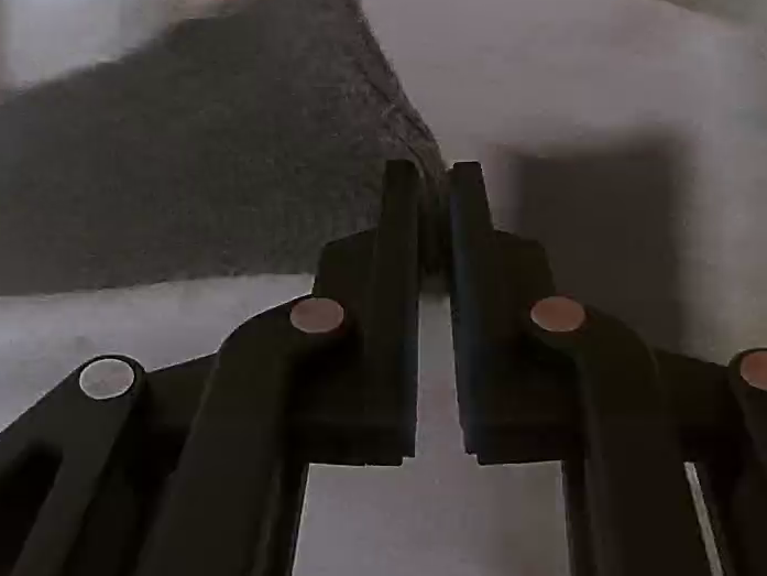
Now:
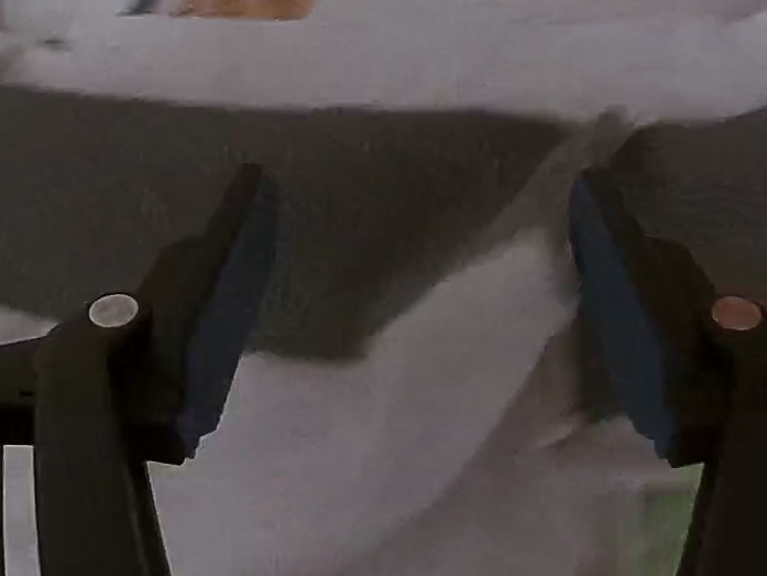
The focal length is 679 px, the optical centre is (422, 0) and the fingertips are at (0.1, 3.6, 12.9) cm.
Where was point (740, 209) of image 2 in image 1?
[630, 229]
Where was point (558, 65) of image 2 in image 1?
[457, 103]
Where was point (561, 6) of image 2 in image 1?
[476, 51]
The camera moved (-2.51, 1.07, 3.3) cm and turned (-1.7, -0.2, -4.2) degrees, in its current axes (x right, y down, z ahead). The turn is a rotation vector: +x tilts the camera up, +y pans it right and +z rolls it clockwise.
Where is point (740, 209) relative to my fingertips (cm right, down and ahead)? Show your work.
Same point in image 1: (630, 229)
Lens distortion: too large to triangulate
Estimated depth ≈ 16.5 cm
Right of the camera ≈ 8.7 cm
Down from the camera ≈ 5.7 cm
From the fingertips = (right, down, depth) − fingertips = (8.7, 5.7, 16.5) − (0.1, 3.6, 12.9) = (8.6, 2.1, 3.6) cm
Between the fingers? no
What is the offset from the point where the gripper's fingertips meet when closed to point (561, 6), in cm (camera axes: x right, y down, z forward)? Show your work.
Same point in image 1: (476, 51)
Lens distortion: small
Corrected for the turn = (476, 51) rotated by (1.7, 0.2, 4.2) degrees = (475, 35)
Disparity in x = 475 − 561 = -86 px
Pixels from centre = 475 − 422 = 53 px
Depth = (focal length × move right − pixels from centre × move ahead) / disparity = (679 × (-2.51) − 53 × 3.3) / (-86) = (-1704.29 − 174.9) / (-86) = -1879.19 / (-86) = 21.9 cm
Right of the camera = (x − centre x) × depth / focal length = (561 − 422) × 21.9 / 679 = 4.5 cm
Down from the camera = (y − centre y) × depth / focal length = (6 − 0) × 21.9 / 679 = 0.2 cm
From the fingertips = (right, down, depth) − fingertips = (4.5, 0.2, 21.9) − (0.1, 3.6, 12.9) = (4.4, -3.4, 9.0) cm
Between the fingers? no
